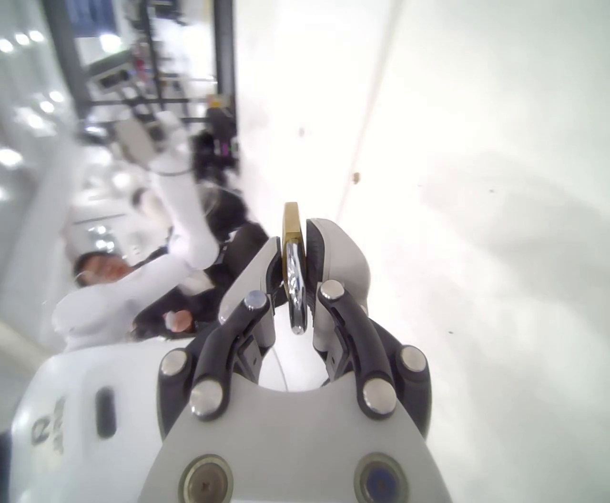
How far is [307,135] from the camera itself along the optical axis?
12.01 inches

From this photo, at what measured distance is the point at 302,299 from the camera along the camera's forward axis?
0.328ft

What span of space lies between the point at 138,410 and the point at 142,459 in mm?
62

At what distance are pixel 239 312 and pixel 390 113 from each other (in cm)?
19.8

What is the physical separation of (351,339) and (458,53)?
0.18m

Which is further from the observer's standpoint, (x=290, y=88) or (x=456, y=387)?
(x=290, y=88)

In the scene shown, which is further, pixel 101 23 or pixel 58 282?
pixel 58 282

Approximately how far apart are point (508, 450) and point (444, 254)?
0.538ft

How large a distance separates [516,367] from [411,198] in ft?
0.47

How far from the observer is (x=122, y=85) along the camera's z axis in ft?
1.02

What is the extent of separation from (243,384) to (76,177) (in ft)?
18.74

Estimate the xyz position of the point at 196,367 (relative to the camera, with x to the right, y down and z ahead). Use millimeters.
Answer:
(-33, 39, 72)

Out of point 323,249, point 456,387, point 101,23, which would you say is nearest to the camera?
point 323,249

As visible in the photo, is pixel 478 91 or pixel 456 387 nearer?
pixel 478 91

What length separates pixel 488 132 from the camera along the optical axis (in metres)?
0.13

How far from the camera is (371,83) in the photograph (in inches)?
7.68

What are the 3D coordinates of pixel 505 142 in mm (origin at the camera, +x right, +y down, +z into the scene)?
(122, -60, 126)

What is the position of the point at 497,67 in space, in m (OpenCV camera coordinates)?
(0.114, -0.101, 0.118)

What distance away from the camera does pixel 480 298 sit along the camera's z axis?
0.16 meters

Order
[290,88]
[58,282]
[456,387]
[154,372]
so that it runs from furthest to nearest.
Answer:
[58,282], [154,372], [290,88], [456,387]

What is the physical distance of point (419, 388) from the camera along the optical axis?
0.209ft

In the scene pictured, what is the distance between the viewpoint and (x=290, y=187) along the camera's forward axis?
1.292 ft

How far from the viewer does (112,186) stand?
4.19 metres
